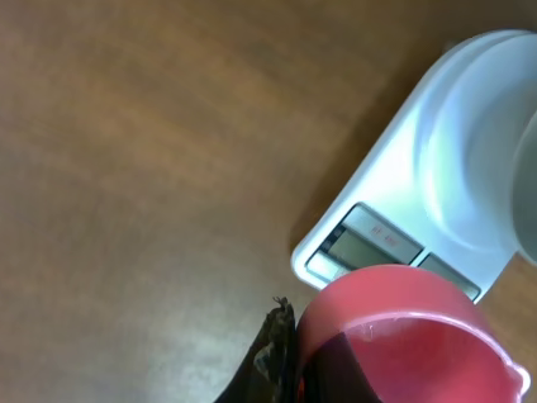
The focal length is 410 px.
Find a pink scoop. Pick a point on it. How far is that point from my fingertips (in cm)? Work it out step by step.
Where the fingertips would meet: at (306, 331), depth: about 9.5 cm
Pink scoop: at (438, 368), depth: about 9.8 cm
Forward = object depth - fingertip depth = 9.8 - 9.5 = 0.3 cm
Right of the fingertips: about 3.2 cm
Down from the fingertips: about 1.0 cm
Straight-line distance = sqrt(forward^2 + right^2 + down^2) = sqrt(0.3^2 + 3.2^2 + 1.0^2) = 3.4 cm
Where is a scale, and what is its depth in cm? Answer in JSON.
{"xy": [404, 217], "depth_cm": 26.8}
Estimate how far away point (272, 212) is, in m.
0.259
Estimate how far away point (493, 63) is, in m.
0.243
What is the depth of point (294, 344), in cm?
7.5
